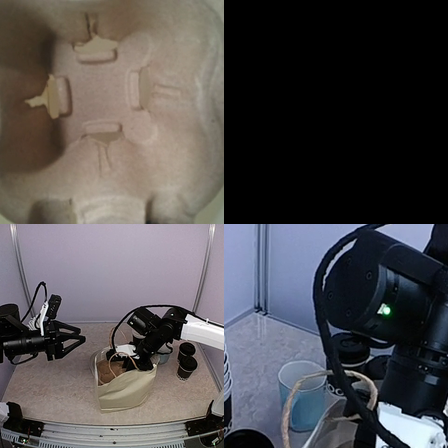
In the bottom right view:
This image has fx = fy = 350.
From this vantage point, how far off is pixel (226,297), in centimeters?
about 91.2 centimeters
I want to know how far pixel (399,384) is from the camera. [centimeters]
about 26.3 centimeters
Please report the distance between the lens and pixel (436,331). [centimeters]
about 24.6 centimeters
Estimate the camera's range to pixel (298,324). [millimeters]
about 1028 millimeters
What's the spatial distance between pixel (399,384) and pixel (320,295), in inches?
about 3.7 inches
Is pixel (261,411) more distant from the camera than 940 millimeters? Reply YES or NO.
NO
